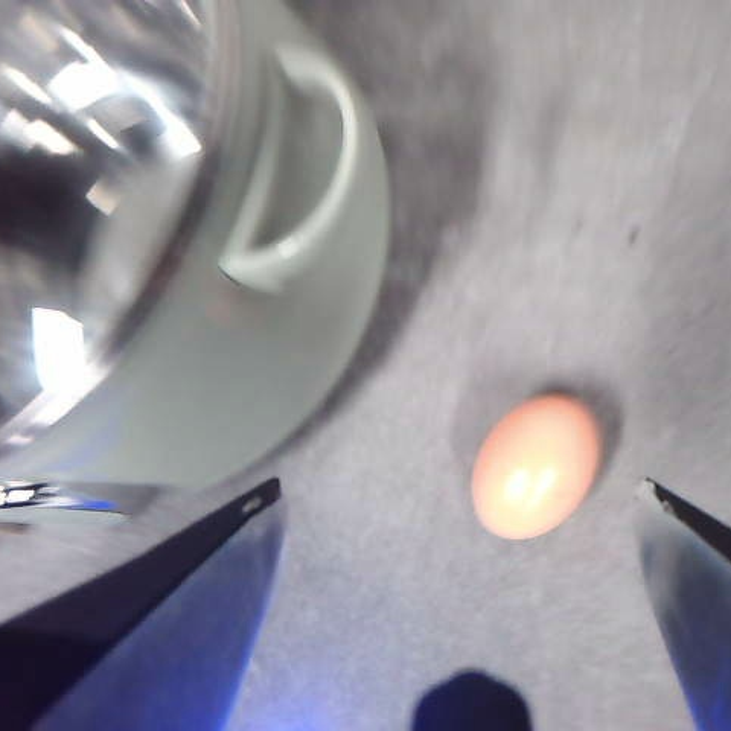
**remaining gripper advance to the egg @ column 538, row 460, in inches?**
Roughly 4.3 in

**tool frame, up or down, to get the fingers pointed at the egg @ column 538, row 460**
Down

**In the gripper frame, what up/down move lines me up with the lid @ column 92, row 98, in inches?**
2.8 in up

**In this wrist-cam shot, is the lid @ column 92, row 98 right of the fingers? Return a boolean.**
False

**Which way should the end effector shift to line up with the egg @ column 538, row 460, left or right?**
Right

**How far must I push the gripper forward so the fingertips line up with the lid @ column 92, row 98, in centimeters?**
Roughly 22.8 cm

